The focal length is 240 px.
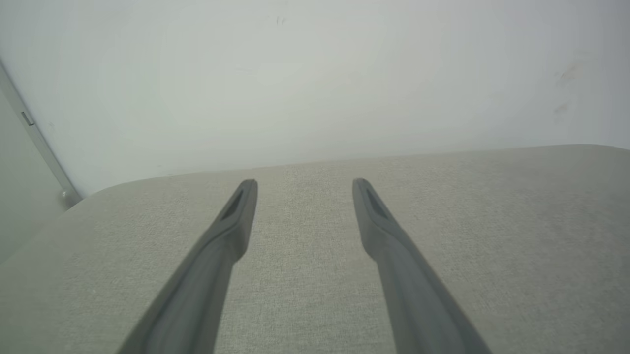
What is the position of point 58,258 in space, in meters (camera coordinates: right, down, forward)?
(-0.317, 0.112, 0.277)

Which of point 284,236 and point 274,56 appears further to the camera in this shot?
point 274,56

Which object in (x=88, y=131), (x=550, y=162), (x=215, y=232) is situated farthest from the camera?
(x=88, y=131)

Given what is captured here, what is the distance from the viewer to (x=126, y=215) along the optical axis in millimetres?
348

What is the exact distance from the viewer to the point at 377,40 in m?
0.546

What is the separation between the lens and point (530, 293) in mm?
200

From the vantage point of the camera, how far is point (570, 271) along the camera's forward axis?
215mm

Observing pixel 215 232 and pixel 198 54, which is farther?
pixel 198 54

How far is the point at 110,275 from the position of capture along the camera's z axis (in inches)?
9.75

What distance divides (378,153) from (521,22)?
17.61 inches

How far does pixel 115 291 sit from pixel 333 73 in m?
0.550

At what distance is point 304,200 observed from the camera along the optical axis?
13.49 inches

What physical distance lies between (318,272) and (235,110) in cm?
49.3

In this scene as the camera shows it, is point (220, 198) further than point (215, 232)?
Yes

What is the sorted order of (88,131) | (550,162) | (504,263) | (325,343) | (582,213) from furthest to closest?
(88,131) > (550,162) > (582,213) > (504,263) > (325,343)

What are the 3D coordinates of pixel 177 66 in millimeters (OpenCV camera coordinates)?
(-323, -240, 553)

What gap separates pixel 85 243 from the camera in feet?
0.980

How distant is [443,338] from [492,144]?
0.808 m

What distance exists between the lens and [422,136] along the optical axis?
26.14 inches

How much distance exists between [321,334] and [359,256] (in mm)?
84

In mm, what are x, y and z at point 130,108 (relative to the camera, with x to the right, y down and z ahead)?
(-471, -152, 597)

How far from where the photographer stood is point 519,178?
0.359 meters

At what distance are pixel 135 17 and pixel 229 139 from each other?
13.06 inches
